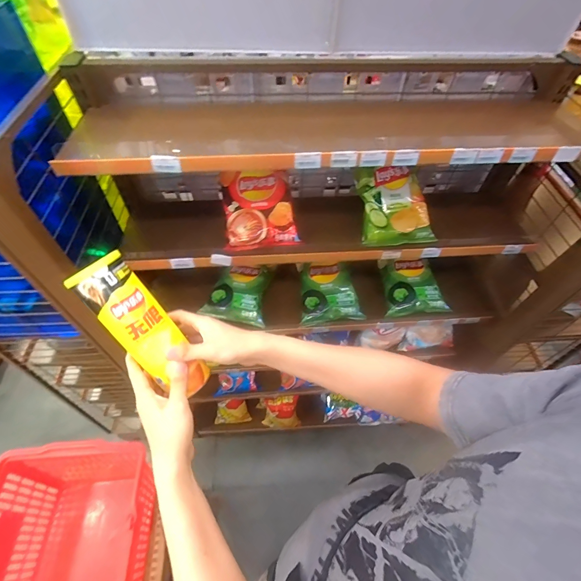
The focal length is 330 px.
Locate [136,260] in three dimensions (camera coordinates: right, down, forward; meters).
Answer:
(-0.318, -0.062, 0.682)

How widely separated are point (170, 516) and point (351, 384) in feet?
0.867

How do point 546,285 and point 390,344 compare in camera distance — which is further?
point 390,344

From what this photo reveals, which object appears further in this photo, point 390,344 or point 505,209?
point 390,344

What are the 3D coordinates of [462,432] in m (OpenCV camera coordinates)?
(0.189, 0.155, 0.362)

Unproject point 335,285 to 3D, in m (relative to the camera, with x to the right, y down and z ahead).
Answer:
(0.122, -0.015, 0.898)

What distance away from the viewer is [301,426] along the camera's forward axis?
1546 mm

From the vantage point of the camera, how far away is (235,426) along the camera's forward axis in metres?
1.500

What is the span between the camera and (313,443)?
1.561 meters

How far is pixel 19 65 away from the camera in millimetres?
597

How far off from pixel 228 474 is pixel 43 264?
1.338 meters

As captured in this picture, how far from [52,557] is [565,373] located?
1081 mm

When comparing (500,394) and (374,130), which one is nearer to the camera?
(500,394)

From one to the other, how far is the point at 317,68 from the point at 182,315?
1.778ft

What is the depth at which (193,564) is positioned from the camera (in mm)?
343

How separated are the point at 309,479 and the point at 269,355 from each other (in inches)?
51.96

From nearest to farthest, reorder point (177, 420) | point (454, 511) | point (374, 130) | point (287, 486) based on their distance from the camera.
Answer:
point (454, 511) → point (177, 420) → point (374, 130) → point (287, 486)

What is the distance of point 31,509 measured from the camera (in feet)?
2.450

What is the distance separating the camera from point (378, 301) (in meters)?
1.021

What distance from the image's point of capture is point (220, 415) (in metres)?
1.455

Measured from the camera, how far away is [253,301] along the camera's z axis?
83.9 cm

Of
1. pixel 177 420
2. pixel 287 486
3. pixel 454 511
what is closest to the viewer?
pixel 454 511

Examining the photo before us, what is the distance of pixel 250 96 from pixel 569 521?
766 mm
